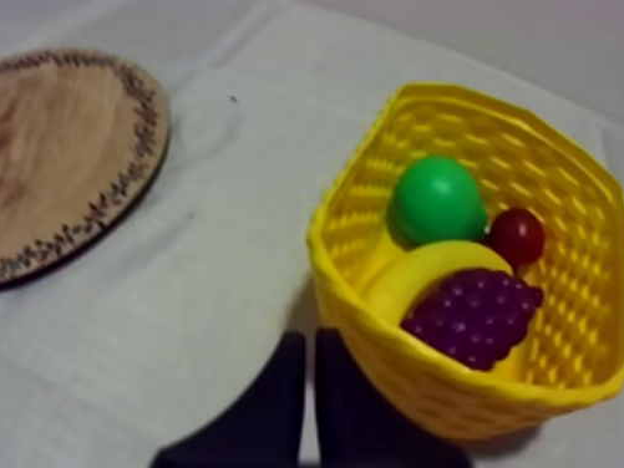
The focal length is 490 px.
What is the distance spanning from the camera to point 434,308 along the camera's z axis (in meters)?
0.282

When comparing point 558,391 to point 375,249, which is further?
point 375,249

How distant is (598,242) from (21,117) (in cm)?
50.5

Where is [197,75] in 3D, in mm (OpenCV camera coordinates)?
(-118, -163, 469)

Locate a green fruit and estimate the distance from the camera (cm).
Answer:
(437, 199), 32.7 cm

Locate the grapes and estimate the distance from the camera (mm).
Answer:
(473, 315), 274 mm

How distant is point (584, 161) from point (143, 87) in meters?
0.387

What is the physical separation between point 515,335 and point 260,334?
0.159 metres

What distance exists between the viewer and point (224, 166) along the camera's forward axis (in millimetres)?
391

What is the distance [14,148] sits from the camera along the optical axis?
1.207ft

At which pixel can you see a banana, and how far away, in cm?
(421, 270), 31.2 cm

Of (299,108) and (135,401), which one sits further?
(299,108)

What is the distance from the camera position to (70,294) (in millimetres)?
294

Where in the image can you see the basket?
[371, 311]

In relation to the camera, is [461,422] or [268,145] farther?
[268,145]

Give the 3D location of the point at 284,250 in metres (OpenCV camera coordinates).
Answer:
(-0.020, 0.012, 0.346)

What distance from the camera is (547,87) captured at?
0.584 metres

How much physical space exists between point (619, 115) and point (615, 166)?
0.417 ft

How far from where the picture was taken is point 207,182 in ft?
1.237

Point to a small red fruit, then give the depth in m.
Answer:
(516, 235), 0.337 m

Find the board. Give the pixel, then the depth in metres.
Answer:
(16,162), 0.358 metres

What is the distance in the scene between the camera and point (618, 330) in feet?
0.749

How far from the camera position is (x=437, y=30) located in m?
0.592
